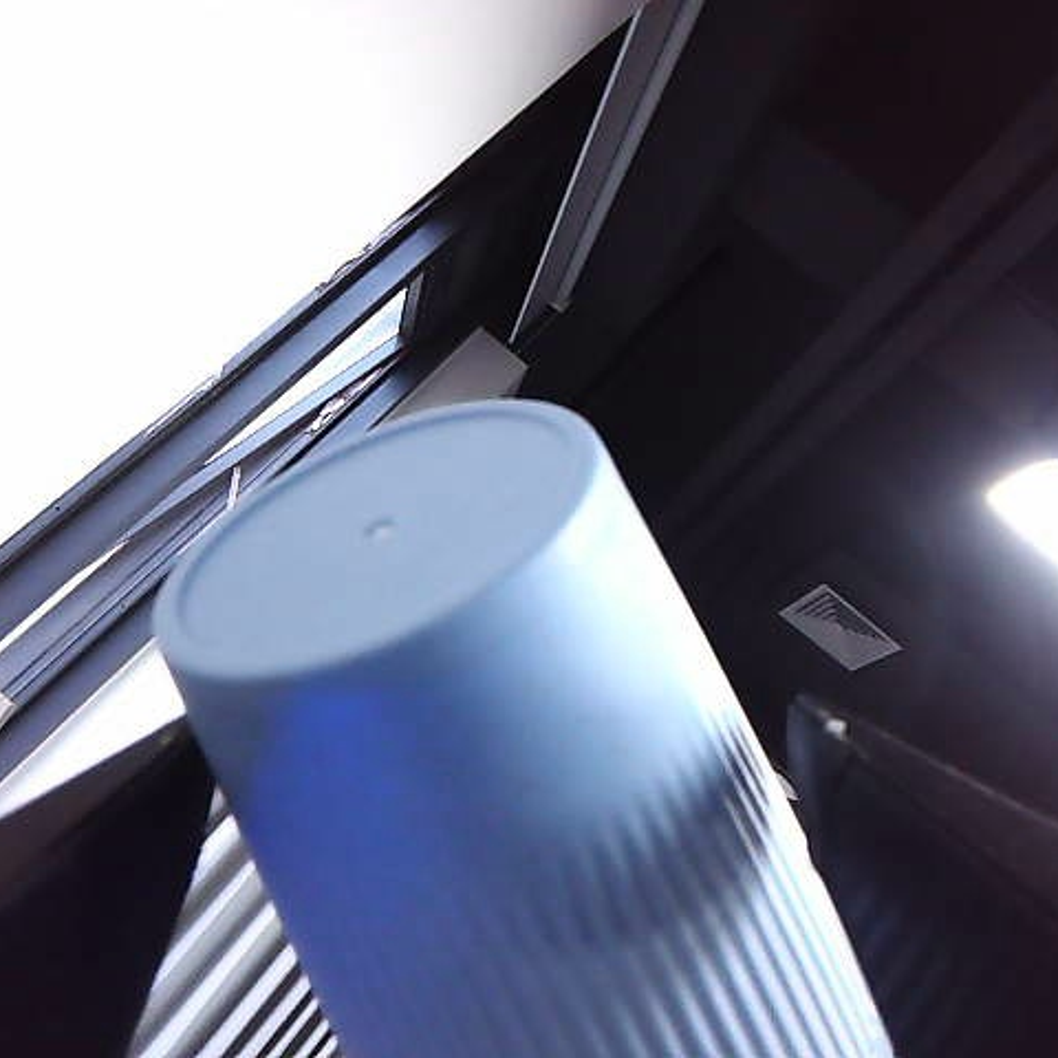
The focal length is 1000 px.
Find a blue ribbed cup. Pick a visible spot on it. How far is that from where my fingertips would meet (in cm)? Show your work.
Where the fingertips would meet: at (502, 732), depth ~ 13.3 cm
Blue ribbed cup: at (514, 814), depth ~ 9.9 cm
Ahead = object depth - fingertip depth = 9.9 - 13.3 = -3.4 cm
Right of the fingertips ~ 0.1 cm
Down from the fingertips ~ 0.1 cm
Distance = sqrt(ahead**2 + right**2 + down**2) = sqrt((-3.4)**2 + 0.1**2 + 0.1**2) = 3.4 cm
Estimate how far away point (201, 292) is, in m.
1.37
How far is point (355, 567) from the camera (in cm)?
10.7
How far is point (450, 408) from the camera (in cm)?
13.2
